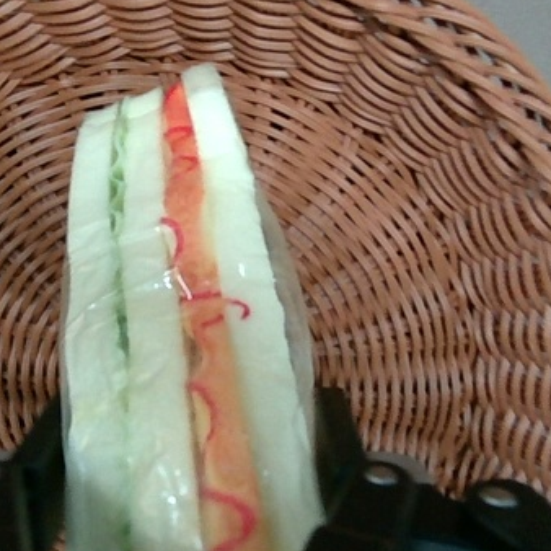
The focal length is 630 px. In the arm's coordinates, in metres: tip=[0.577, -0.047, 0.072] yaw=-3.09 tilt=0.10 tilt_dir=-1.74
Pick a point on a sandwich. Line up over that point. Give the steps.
Sandwich: at (189, 352)
Where the gripper would land: (205, 416)
Error right in the picture ≈ -0.002 m
Error up in the picture ≈ 0.026 m
Picture right, in the arm's axes = (cos(yaw), sin(yaw)) = (cos(-3.09), sin(-3.09)) = (-0.999, -0.052)
Picture up, in the arm's axes = (-sin(yaw), cos(yaw)) = (0.052, -0.999)
Move = error right · picture right + error up · picture up = -0.002 · (-0.999, -0.052) + 0.026 · (0.052, -0.999) = (0.003, -0.026) m
New position = tip + move = (0.577, -0.047) + (0.003, -0.026) = (0.580, -0.073) m
Distance to move = √(0.003² + (-0.026)²) = 0.026 m
Already lined up (within 0.02 m)? 0.026 ≥ 0.02, so no
